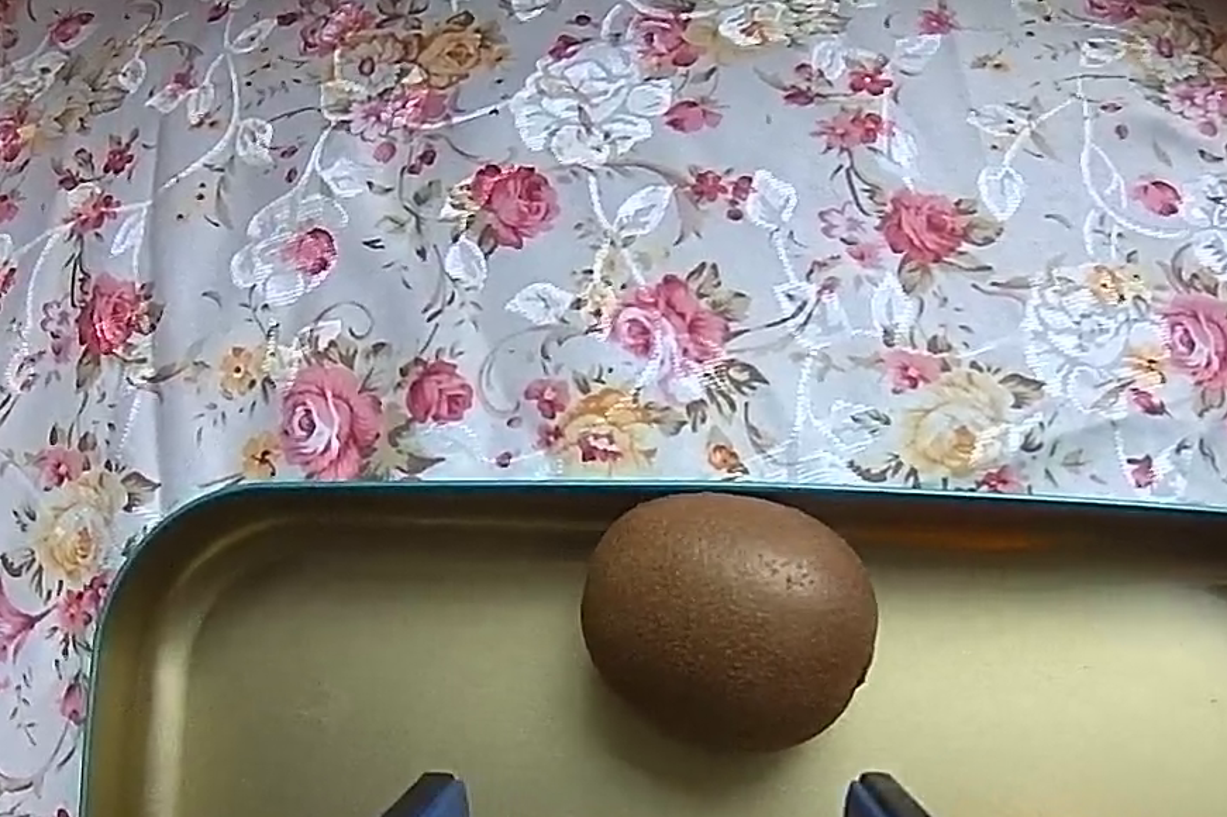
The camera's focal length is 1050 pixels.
If we moved the tray near (1205, 686) instead of the camera, which way sideways would it need to go to be horizontally centred in the photo?
=> left
Taking the kiwi near (727, 616) as reference, does the tray near (1205, 686) lie to the right or left of it in the picture?
=> right
Does the kiwi near (727, 616) come in narrower than 10 centimetres? (yes/no)
=> yes
